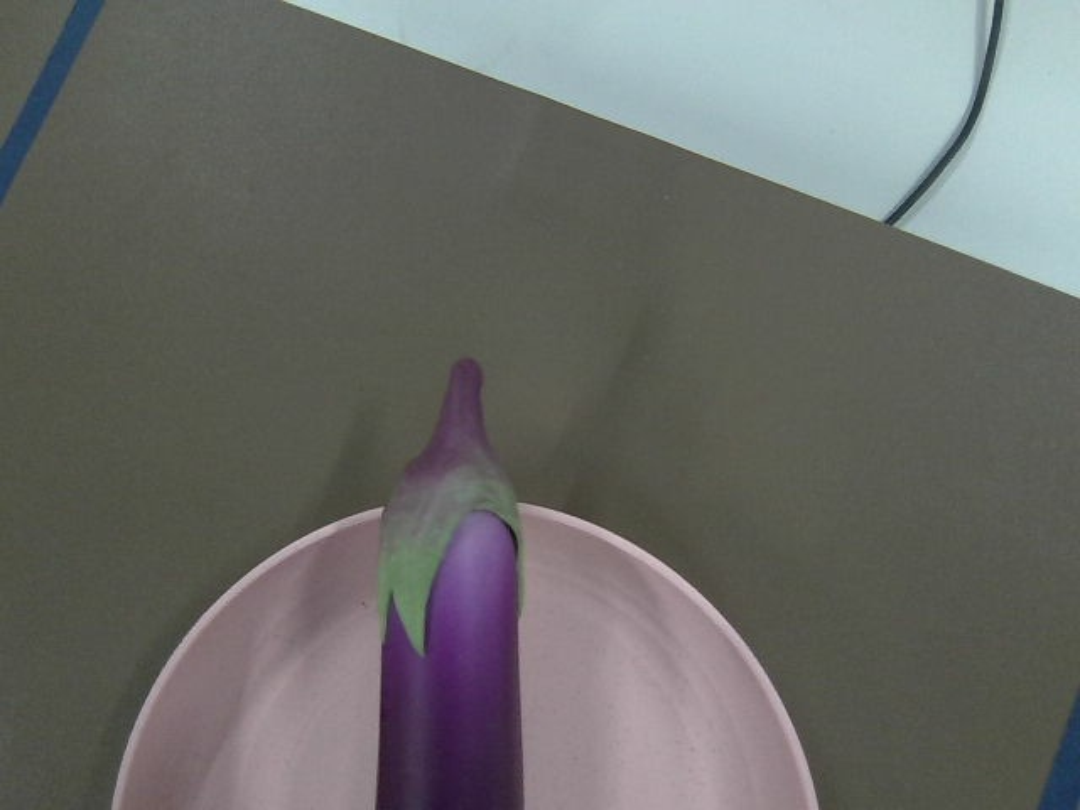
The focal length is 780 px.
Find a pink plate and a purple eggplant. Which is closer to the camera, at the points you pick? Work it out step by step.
Pink plate: pixel (650, 709), depth ≈ 23.8 cm
Purple eggplant: pixel (451, 523), depth ≈ 19.3 cm
Depths: 19.3 < 23.8
Closer to the camera: purple eggplant
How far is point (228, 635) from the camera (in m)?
0.234
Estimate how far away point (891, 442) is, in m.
0.249
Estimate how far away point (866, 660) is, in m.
0.241
